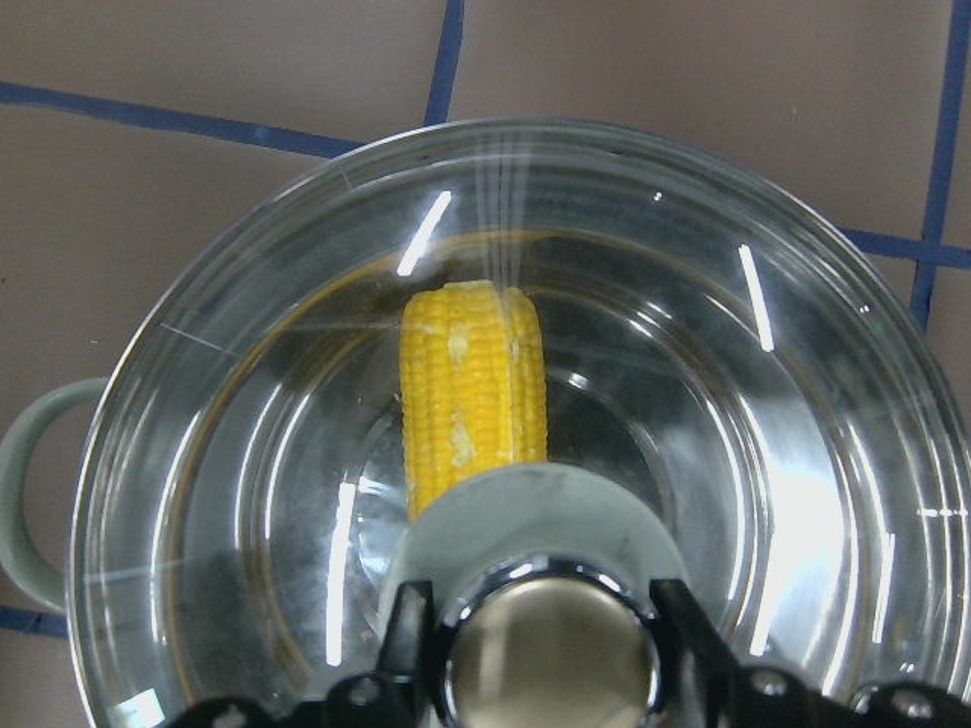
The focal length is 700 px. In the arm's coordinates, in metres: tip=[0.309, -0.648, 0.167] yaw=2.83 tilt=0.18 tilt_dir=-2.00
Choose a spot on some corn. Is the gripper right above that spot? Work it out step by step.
Corn: pixel (474, 375)
Spot straight below the gripper: (542, 622)
Offset right in the picture ≈ -0.015 m
Offset up in the picture ≈ 0.061 m
Picture right, in the arm's axes = (cos(yaw), sin(yaw)) = (cos(2.83), sin(2.83)) = (-0.952, 0.307)
Picture up, in the arm's axes = (-sin(yaw), cos(yaw)) = (-0.307, -0.952)
Move = offset right × picture right + offset up × picture up = -0.015 × (-0.952, 0.307) + 0.061 × (-0.307, -0.952) = (-0.004, -0.063) m
Target = tip + move = (0.309, -0.648) + (-0.004, -0.063) = (0.305, -0.711) m
Length of the move = √((-0.004)² + (-0.063)²) = 0.063 m
Lined up (within 0.02 m)? 0.063 ≥ 0.02, so no
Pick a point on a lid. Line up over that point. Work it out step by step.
Lid: pixel (800, 507)
Spot straight below the gripper: (542, 622)
Offset right in the picture ≈ 0.095 m
Offset up in the picture ≈ 0.016 m
Picture right, in the arm's axes = (cos(yaw), sin(yaw)) = (cos(2.83), sin(2.83)) = (-0.952, 0.307)
Picture up, in the arm's axes = (-sin(yaw), cos(yaw)) = (-0.307, -0.952)
Move = offset right × picture right + offset up × picture up = 0.095 × (-0.952, 0.307) + 0.016 × (-0.307, -0.952) = (-0.095, 0.014) m
Target = tip + move = (0.309, -0.648) + (-0.095, 0.014) = (0.214, -0.634) m
Length of the move = √((-0.095)² + 0.014²) = 0.096 m
Lined up before moving (within 0.02 m)? 0.096 ≥ 0.02, so no
